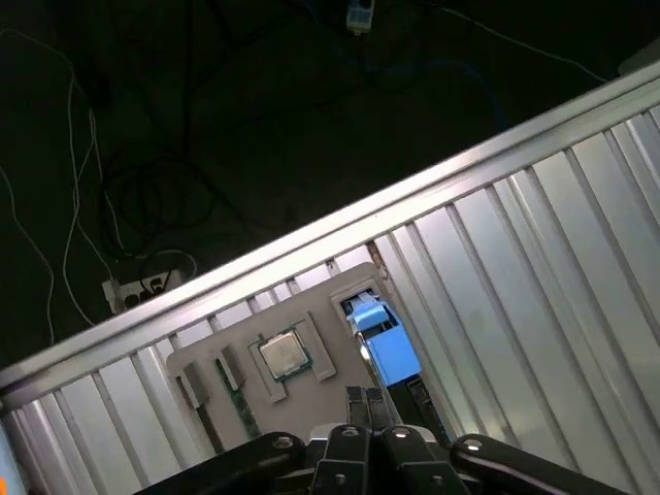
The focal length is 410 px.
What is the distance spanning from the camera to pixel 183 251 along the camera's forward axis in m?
1.197

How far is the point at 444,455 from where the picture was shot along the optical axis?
103mm

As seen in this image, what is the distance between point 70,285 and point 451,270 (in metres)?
1.220

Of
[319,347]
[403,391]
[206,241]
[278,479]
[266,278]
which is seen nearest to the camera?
[278,479]

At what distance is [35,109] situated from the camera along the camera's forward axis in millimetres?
1221

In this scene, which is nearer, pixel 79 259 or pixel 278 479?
pixel 278 479

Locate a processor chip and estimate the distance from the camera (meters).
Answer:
(285, 356), 0.348 meters

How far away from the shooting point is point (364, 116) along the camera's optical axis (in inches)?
47.49

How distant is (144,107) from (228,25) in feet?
1.131

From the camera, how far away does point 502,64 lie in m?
1.215

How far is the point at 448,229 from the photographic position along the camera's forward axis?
1.210 ft

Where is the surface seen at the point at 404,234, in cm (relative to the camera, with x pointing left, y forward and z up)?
(-6.7, 36.9, 1.7)

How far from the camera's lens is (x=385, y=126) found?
1207 mm

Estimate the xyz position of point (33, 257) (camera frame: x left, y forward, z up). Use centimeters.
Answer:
(89.3, 121.4, -1.3)

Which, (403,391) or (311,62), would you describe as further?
(311,62)

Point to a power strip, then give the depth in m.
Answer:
(138, 289), 1.169 m

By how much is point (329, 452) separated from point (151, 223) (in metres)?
1.233

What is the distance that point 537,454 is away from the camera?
1.189ft

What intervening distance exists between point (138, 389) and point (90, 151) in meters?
1.095

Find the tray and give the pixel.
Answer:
[309,309]

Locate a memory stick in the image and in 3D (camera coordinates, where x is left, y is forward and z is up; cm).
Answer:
(236,397), at (7.9, 34.2, -12.2)
